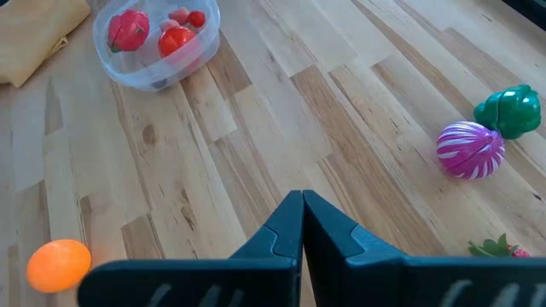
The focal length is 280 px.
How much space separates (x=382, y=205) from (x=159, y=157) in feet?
0.880

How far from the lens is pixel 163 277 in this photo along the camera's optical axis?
36 mm

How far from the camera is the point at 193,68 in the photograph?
38.9 cm

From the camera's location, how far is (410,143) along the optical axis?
295 millimetres

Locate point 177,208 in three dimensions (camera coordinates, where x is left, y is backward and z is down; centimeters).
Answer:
(11.3, -32.0, 6.2)

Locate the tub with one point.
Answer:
(157,42)

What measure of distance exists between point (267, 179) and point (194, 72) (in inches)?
7.75

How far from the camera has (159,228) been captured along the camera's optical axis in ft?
1.036

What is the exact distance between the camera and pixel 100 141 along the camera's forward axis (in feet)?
1.231

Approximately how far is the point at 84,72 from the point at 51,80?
0.057m

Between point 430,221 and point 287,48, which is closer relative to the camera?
point 430,221

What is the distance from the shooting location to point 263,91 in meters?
0.357

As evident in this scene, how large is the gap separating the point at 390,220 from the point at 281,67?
230 mm

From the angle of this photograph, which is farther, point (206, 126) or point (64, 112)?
point (64, 112)

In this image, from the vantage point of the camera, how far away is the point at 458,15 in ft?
1.127

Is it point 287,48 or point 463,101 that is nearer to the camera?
point 463,101

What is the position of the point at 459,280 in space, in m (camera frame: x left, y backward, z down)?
(-0.024, -0.035, 0.016)

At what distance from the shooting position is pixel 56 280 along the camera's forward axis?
0.270 metres
